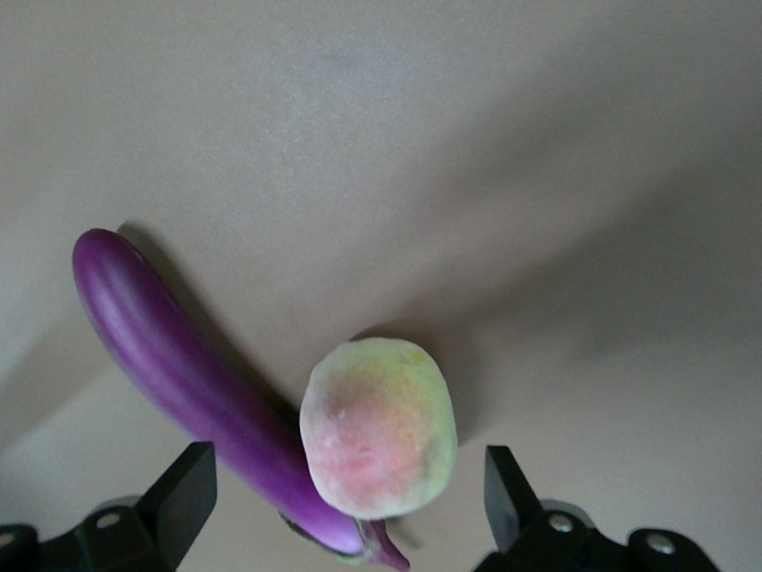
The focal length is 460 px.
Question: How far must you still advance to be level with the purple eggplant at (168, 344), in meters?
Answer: 0.052 m

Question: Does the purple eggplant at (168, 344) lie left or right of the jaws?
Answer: Left

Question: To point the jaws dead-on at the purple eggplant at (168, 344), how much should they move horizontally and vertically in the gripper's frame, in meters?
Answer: Left 0.088 m, then up 0.028 m

